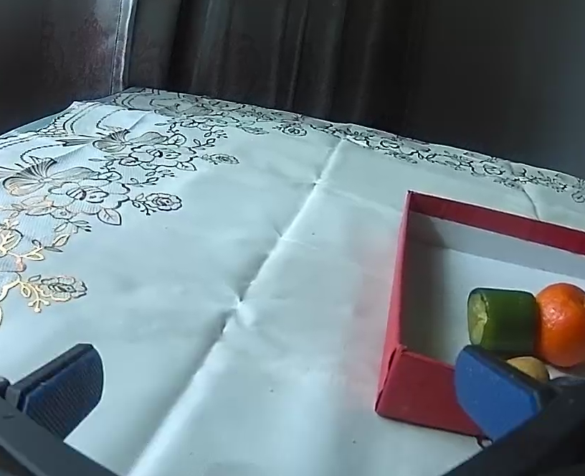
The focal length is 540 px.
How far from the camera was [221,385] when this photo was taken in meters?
0.207

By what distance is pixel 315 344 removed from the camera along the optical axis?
0.240 metres

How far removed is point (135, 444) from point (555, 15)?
1.206 metres

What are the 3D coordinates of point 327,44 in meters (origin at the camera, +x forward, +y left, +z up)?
(0.941, -0.066, 0.355)

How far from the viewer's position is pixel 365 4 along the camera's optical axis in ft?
3.567

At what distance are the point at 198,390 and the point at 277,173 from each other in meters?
0.264

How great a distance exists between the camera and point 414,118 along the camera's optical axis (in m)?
1.297

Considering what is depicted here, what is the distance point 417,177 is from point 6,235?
349 mm

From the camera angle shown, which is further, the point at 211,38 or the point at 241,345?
the point at 211,38

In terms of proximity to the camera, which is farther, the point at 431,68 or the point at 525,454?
the point at 431,68

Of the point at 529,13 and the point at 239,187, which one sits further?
the point at 529,13

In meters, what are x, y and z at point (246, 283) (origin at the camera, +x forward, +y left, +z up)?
(0.277, 0.024, -0.023)

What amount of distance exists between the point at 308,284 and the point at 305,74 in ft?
2.397

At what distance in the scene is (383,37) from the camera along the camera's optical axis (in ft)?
3.831

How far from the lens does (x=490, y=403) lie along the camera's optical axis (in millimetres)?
118

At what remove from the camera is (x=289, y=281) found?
285mm

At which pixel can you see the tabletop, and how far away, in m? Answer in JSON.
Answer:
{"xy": [180, 282], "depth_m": 0.267}

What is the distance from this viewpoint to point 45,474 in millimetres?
66
